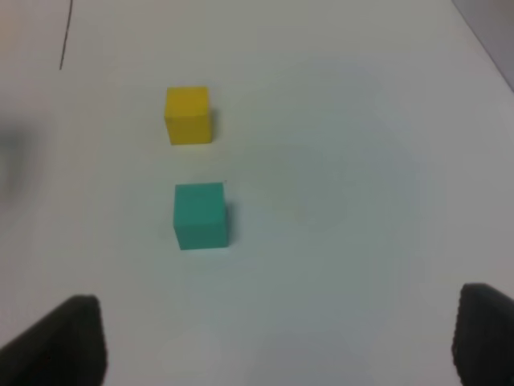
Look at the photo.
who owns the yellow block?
The photo doesn't show who owns it, so I can't tell.
In which lateral direction, left or right, does the teal cube @ 199,215 sit relative to the gripper?
Left.
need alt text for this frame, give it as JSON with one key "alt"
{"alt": "Wrist camera view of two colored cubes on a pale tabletop, with dark gripper fingers at the lower corners"}
how far do the fingers have to go forward to get to the teal cube @ 199,215
Measure in centimeters.
24.0 cm.
Is the yellow cube @ 189,116 less than 84 cm from where the fingers end? Yes or no?
Yes.
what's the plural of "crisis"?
crises
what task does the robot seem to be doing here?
Probably picking up or stacking blocks
